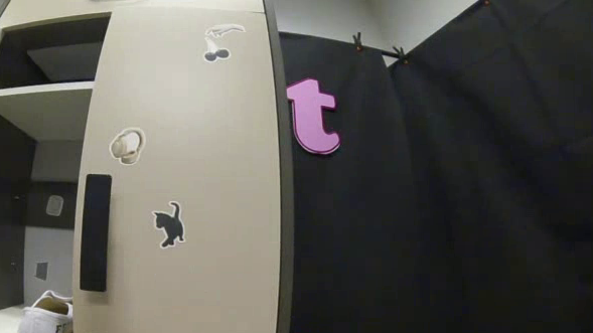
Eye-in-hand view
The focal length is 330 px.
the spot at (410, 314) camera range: 886mm
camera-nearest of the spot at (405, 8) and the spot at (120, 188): the spot at (120, 188)
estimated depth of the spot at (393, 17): 1888mm
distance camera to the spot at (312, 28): 1804mm
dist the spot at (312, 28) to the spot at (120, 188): 1786mm
